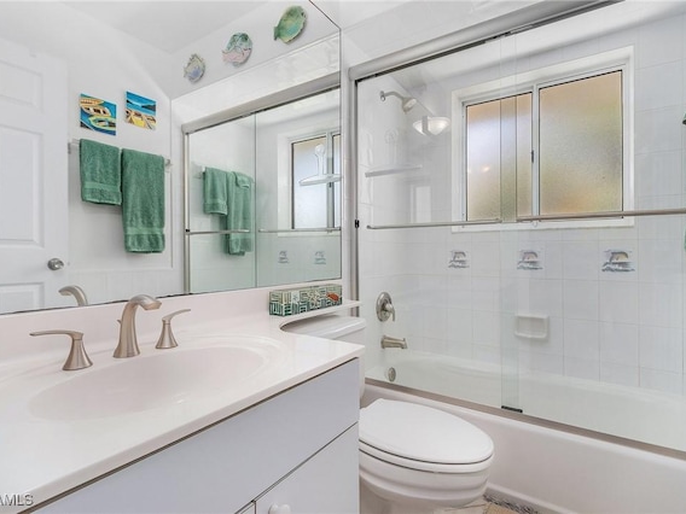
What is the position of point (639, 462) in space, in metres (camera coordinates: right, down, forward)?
(1.00, 0.69, 1.21)

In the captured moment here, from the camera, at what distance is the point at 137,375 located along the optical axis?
2.54ft

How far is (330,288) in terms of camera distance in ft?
4.98

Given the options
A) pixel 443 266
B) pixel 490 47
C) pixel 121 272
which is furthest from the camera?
pixel 443 266

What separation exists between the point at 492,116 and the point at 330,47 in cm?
93

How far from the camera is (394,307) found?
2.10m

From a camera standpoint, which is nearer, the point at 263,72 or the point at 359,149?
the point at 263,72

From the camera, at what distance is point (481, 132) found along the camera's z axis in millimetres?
1951

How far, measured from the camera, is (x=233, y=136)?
1257 millimetres

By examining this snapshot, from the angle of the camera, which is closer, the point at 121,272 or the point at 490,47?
the point at 121,272

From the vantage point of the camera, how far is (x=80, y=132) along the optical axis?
2.78 ft

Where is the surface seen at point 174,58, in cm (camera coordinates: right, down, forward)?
(-50, -59, 104)

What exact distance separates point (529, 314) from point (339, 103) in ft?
5.03

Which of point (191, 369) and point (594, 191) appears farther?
point (594, 191)

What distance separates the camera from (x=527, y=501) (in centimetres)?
134

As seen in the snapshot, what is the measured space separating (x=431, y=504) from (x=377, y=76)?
1903 millimetres

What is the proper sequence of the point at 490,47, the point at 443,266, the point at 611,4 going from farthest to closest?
the point at 443,266
the point at 490,47
the point at 611,4

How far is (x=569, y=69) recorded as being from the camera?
1.89 metres

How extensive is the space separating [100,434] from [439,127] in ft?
6.64

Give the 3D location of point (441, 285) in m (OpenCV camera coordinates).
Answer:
(0.59, 0.17, 2.15)

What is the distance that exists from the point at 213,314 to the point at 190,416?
658 millimetres

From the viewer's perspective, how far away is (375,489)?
3.55 ft

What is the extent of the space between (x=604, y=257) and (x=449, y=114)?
3.68 feet
